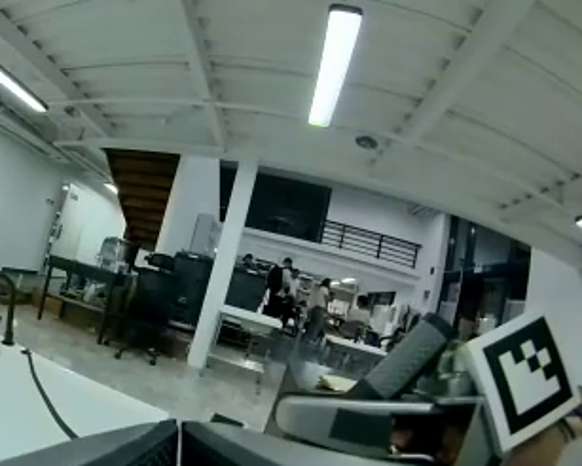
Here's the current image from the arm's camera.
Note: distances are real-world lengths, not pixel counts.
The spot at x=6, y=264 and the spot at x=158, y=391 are 4.1m apart.
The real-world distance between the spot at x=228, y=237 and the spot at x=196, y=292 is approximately 0.9m.
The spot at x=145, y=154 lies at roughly 4.2m from the camera.
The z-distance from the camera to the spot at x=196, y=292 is 3.6m.
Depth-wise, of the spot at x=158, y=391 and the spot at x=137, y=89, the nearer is the spot at x=158, y=391.
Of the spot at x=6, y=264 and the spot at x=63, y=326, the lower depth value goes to the spot at x=63, y=326.
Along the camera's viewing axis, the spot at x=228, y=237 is 3.5m out.
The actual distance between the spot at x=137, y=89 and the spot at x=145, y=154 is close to 1.4m.
